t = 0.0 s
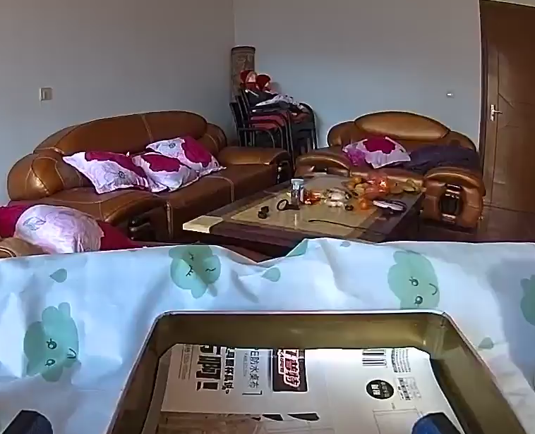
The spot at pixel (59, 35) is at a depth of 8.6 feet.
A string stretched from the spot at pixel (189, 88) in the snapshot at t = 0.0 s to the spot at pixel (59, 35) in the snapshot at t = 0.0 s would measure 5.1 feet.
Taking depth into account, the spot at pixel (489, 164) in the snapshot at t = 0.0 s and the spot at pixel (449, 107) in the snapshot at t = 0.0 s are 2.2 feet apart.
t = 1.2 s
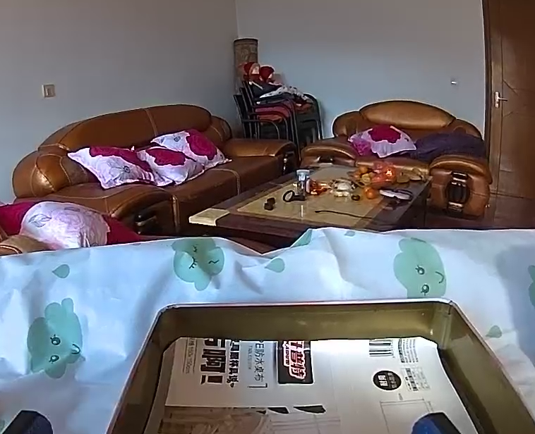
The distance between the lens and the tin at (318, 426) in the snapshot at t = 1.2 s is 0.7 feet.
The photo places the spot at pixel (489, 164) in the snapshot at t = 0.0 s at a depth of 12.9 feet.
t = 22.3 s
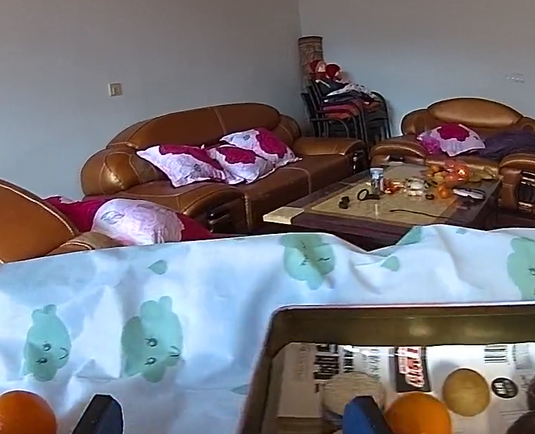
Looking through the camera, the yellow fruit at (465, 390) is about 0.7 feet away.
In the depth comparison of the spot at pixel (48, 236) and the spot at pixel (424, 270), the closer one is the spot at pixel (424, 270).
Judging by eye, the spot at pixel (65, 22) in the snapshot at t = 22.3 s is 7.8 feet from the camera.
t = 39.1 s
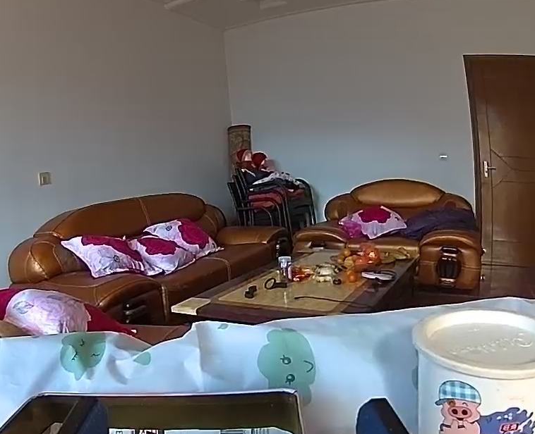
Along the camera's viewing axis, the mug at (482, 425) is 0.6 feet out.
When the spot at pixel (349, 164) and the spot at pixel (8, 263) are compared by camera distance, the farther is the spot at pixel (349, 164).
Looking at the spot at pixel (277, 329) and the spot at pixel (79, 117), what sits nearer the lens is the spot at pixel (277, 329).
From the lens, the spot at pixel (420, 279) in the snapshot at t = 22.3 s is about 0.9 feet away.
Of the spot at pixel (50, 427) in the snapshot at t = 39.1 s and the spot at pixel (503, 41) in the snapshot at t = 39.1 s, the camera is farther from the spot at pixel (503, 41) in the snapshot at t = 39.1 s.
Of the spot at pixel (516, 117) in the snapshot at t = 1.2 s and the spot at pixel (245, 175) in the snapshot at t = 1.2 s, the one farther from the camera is the spot at pixel (516, 117) in the snapshot at t = 1.2 s.
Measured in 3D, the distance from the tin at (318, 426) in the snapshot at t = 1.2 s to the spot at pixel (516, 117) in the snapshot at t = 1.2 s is 14.5 feet.
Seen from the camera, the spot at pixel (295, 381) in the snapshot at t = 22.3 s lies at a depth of 0.8 feet.
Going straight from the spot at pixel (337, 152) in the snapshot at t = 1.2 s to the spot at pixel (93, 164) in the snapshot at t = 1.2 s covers 6.5 feet.
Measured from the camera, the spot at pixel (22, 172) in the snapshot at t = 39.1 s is 8.4 feet away.
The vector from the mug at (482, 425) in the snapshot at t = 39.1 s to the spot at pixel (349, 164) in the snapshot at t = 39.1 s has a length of 14.3 feet.
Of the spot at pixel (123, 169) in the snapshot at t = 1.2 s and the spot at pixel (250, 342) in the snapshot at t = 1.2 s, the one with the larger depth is the spot at pixel (123, 169) in the snapshot at t = 1.2 s.
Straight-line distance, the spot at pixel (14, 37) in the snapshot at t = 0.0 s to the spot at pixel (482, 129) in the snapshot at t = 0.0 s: 13.3 feet.
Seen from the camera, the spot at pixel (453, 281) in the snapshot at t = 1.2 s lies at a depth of 1.0 feet.
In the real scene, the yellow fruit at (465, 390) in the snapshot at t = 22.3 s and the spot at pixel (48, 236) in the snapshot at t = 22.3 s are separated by 3.8 feet, point to point.
